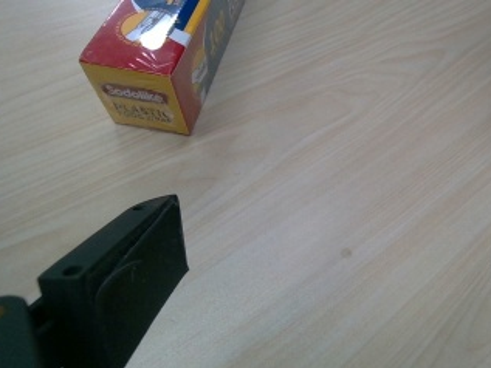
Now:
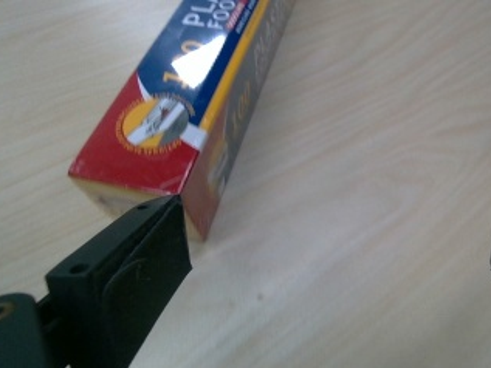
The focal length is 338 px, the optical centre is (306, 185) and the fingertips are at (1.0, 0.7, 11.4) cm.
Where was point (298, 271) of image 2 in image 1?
[267, 155]
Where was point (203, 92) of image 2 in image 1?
[186, 7]
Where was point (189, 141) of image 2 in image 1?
[176, 39]
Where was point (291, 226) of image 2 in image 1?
[261, 125]
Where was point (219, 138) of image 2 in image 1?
[199, 47]
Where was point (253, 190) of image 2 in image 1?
[229, 100]
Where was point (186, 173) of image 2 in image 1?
[174, 62]
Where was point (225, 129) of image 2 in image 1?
[204, 42]
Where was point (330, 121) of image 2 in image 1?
[294, 51]
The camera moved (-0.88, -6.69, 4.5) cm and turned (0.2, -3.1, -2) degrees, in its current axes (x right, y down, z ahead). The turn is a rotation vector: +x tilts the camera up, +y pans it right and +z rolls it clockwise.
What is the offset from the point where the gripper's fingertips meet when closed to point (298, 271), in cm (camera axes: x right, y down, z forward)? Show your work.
Match in image 1: (267, 155)
Lens distortion: small
With the camera's turn undone = (267, 155) rotated by (-0.2, 3.1, 2) degrees = (286, 155)
Shift in y = 155 - 271 = -116 px
Pixels from centre = 155 - 185 = -30 px
Depth = (focal length * move down - pixels from centre * move ahead) / shift = (338 * (-6.69) - (-30) * 4.5) / (-116) = (-2261.22 - (-135)) / (-116) = -2126.22 / (-116) = 18.3 cm
Right of the camera = (x - centre x) * depth / focal length = (298 - 306) * 18.3 / 338 = -0.4 cm
Down from the camera = (y - centre y) * depth / focal length = (271 - 185) * 18.3 / 338 = 4.7 cm
Offset = (right, down, depth) - fingertips = (-0.4, 4.7, 18.3) - (1.0, 0.7, 11.4) = (-1.4, 4.0, 6.9) cm
Would closing now pinch that exact spot? no
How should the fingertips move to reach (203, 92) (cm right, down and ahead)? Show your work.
Match in image 1: (186, 7)
Lens distortion: small
With the camera's turn undone = (186, 7) rotated by (-0.2, 3.1, 2) degrees = (213, 8)
Shift in y = 8 - 92 = -84 px
Pixels from centre = 8 - 185 = -177 px
Depth = (focal length * move down - pixels from centre * move ahead) / shift = (338 * (-6.69) - (-177) * 4.5) / (-84) = (-2261.22 - (-796.5)) / (-84) = -1464.72 / (-84) = 17.4 cm
Right of the camera = (x - centre x) * depth / focal length = (203 - 306) * 17.4 / 338 = -5.3 cm
Down from the camera = (y - centre y) * depth / focal length = (92 - 185) * 17.4 / 338 = -4.8 cm
Offset = (right, down, depth) - fingertips = (-5.3, -4.8, 17.4) - (1.0, 0.7, 11.4) = (-6.3, -5.5, 6.0) cm
Would closing now pinch that exact spot? no
